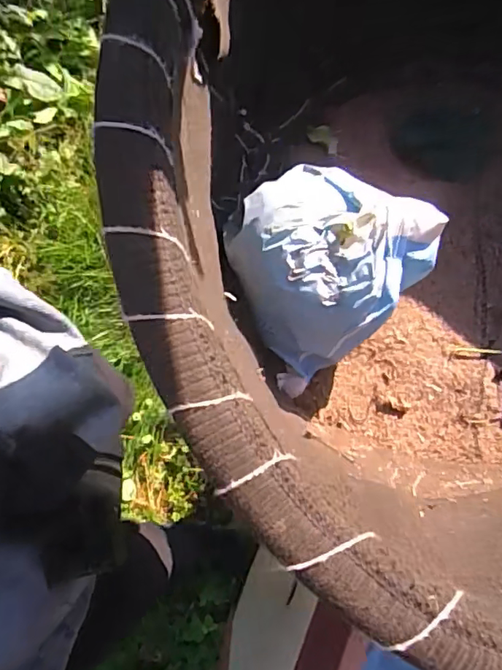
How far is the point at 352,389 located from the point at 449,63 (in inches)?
9.44

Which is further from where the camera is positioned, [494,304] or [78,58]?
[78,58]

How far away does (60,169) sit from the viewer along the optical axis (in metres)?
1.21

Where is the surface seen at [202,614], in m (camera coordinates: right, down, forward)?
(-0.100, 0.576, 1.104)

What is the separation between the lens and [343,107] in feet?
1.24

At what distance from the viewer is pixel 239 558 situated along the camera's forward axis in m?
1.12

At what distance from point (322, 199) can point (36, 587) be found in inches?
10.08

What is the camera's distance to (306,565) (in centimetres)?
13.8

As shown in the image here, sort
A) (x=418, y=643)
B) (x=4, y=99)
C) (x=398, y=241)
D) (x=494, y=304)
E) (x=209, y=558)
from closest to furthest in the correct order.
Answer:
1. (x=418, y=643)
2. (x=398, y=241)
3. (x=494, y=304)
4. (x=209, y=558)
5. (x=4, y=99)

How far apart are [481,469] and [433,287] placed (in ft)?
0.39

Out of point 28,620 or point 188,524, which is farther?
point 188,524

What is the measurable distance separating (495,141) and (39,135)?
3.659ft

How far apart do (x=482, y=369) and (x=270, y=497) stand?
24.7 cm

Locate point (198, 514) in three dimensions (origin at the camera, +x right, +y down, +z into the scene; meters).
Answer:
(-0.117, 0.399, 1.188)

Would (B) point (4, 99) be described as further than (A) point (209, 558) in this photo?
Yes

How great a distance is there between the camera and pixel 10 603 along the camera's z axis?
0.28m

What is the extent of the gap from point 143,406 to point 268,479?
1.12 metres

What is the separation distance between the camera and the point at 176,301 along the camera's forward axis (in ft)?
0.48

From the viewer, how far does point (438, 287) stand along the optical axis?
1.153 feet

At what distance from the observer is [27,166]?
3.936 ft

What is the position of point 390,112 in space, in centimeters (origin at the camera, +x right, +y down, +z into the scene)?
(9.8, -15.6, 37.4)

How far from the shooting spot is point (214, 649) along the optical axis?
1.08 metres

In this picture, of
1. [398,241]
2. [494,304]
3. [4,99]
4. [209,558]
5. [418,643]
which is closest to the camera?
[418,643]
